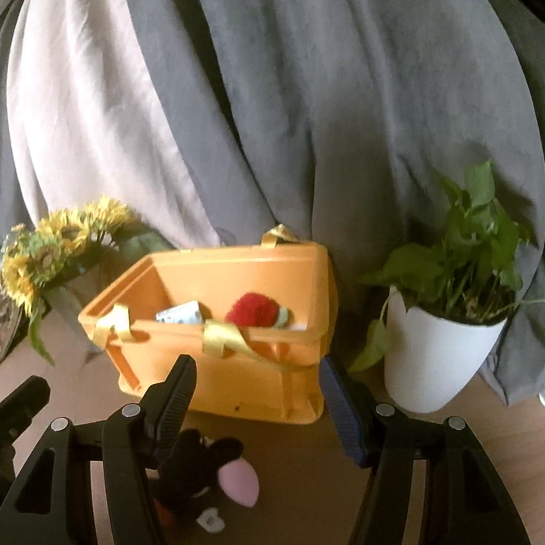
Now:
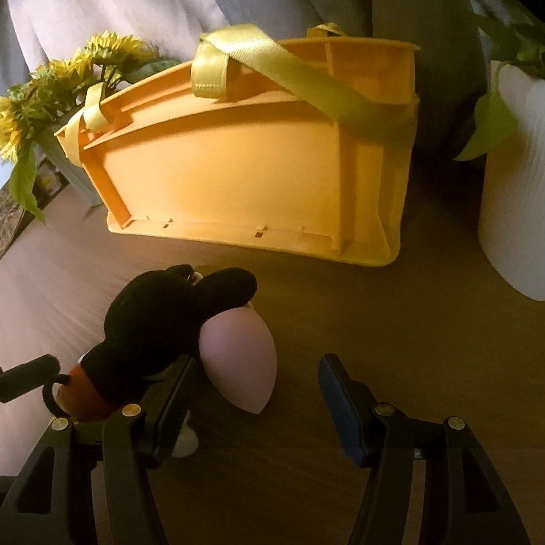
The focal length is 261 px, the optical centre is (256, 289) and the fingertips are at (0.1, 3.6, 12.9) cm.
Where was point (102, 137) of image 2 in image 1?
[126, 342]
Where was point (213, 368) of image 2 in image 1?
[227, 492]
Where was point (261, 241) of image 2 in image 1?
[238, 413]
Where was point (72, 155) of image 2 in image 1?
[98, 342]
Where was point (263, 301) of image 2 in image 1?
[246, 452]
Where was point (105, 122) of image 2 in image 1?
[133, 339]
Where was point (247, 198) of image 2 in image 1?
[228, 390]
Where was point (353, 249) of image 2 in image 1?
[294, 414]
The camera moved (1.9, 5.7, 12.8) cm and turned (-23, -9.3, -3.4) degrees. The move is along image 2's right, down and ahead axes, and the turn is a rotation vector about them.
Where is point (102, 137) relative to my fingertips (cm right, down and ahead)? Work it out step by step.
Match in image 1: (126, 342)
Lens distortion: too large to triangulate
Estimated depth ≈ 15.1 cm
Right of the camera ≈ -12.0 cm
Down from the camera ≈ -11.7 cm
From the fingertips = (right, down, depth) − fingertips = (-12.0, -11.7, 15.1) − (0.1, 3.6, 12.9) = (-12.1, -15.3, 2.2) cm
Would the fingertips close on that exact spot? no
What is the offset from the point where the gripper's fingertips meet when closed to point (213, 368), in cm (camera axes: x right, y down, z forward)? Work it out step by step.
Match in image 1: (227, 492)
Lens distortion: too large to triangulate
Estimated depth ≈ 11.9 cm
Right of the camera ≈ -2.0 cm
Down from the camera ≈ 3.8 cm
From the fingertips = (right, down, depth) − fingertips = (-2.0, 3.8, 11.9) − (0.1, 3.6, 12.9) = (-2.1, 0.2, -1.0) cm
Would the fingertips close on that exact spot? maybe
